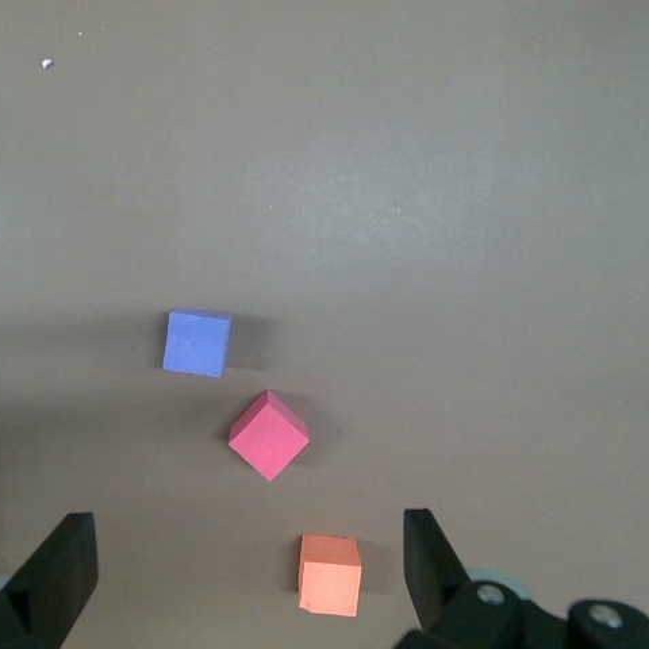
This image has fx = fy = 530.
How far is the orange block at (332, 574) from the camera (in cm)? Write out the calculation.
Actual size ≈ 6.5 cm
Opposite edges: (299, 572), (359, 577)
Apparent size = sqrt((359 - 299)^2 + (577 - 572)^2) = 60 px
Distance from the camera = focal length * actual size / apparent size = 530 * 6.5 / 60 = 57.4 cm
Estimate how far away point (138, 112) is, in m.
0.541
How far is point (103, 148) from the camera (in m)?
0.545
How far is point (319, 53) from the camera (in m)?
0.536
